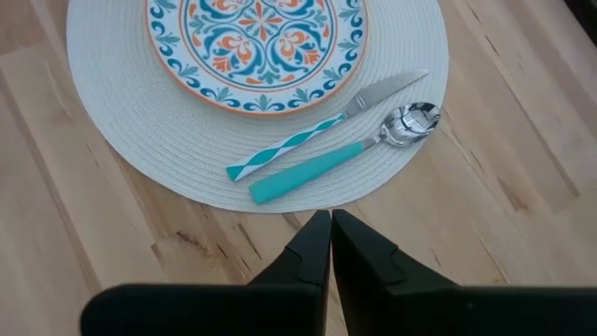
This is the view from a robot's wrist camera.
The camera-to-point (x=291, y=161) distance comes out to 27 centimetres.
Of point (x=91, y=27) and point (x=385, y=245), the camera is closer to point (x=385, y=245).
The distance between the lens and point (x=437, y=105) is 31 centimetres.
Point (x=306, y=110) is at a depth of 28 centimetres.
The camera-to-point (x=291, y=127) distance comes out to 28 centimetres.
